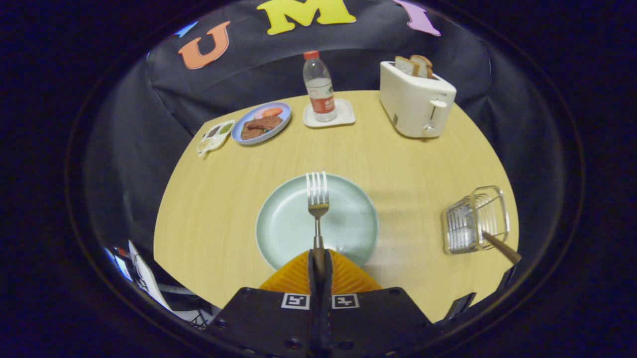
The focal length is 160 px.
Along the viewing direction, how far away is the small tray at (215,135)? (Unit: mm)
465 mm from the camera.

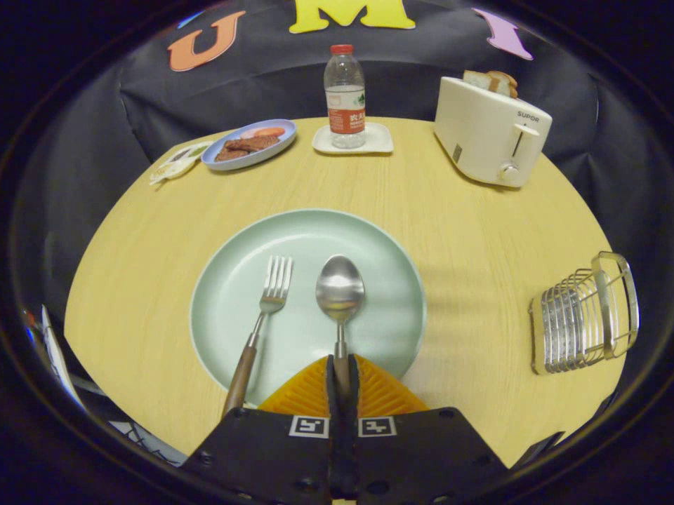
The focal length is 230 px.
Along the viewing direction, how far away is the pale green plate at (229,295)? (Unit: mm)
197 mm from the camera.

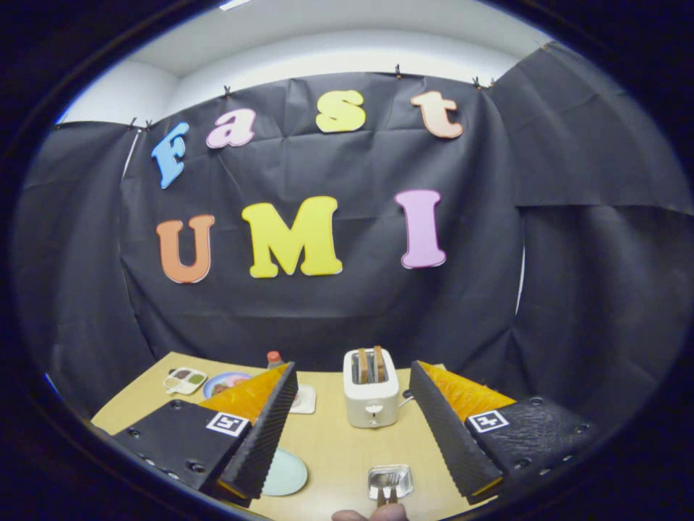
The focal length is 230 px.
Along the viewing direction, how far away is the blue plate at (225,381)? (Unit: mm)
598 mm from the camera.

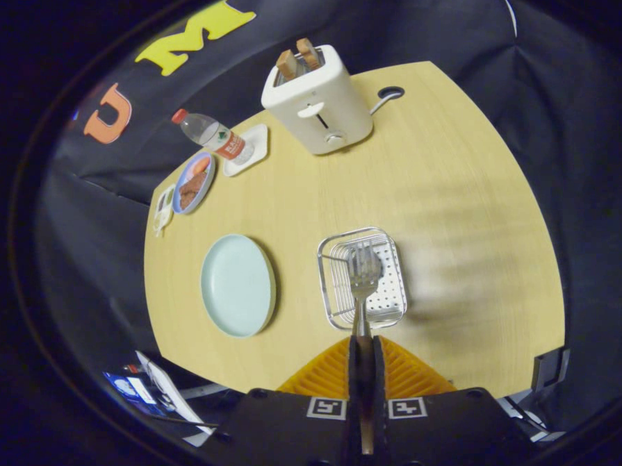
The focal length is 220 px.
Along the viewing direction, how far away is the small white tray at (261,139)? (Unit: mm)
485 mm from the camera.

